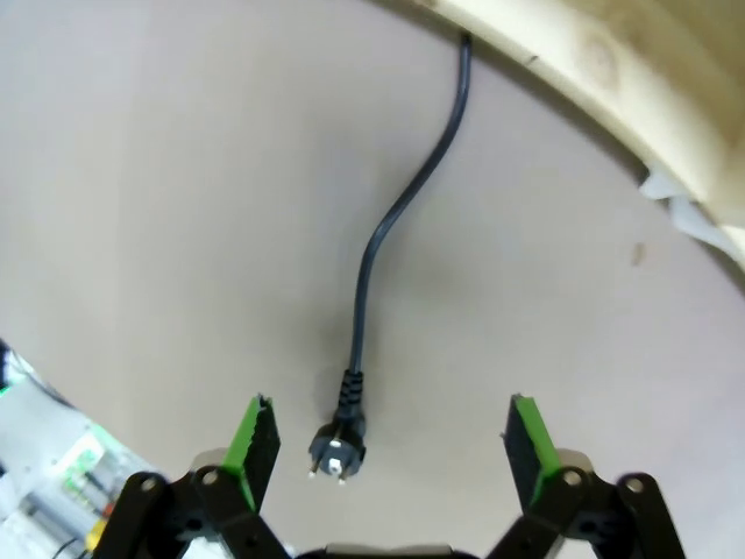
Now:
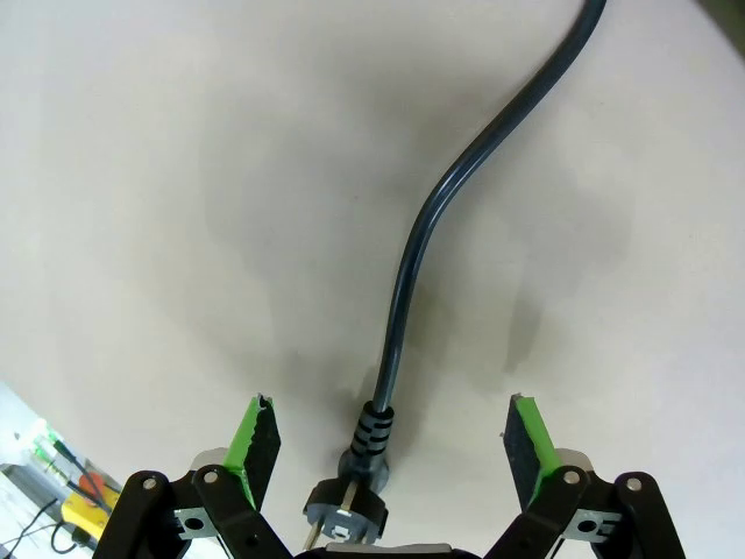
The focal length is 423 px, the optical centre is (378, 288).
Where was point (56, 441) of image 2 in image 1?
[85, 472]
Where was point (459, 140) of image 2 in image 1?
[388, 198]
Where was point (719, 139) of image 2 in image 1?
[555, 171]
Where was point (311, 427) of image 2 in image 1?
[314, 391]
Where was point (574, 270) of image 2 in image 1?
[467, 266]
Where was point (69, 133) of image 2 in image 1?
[145, 202]
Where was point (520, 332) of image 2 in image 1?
[440, 308]
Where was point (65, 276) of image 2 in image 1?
[137, 301]
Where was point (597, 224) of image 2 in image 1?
[476, 236]
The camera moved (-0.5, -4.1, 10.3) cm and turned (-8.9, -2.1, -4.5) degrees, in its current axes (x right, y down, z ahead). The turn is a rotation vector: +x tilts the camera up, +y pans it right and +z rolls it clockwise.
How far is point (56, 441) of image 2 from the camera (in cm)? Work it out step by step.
In image 1: (85, 472)
Lens distortion: too large to triangulate
Depth ≈ 38.9 cm
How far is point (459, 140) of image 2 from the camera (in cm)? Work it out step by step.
In image 1: (388, 198)
Lens distortion: too large to triangulate
Depth ≈ 12.9 cm
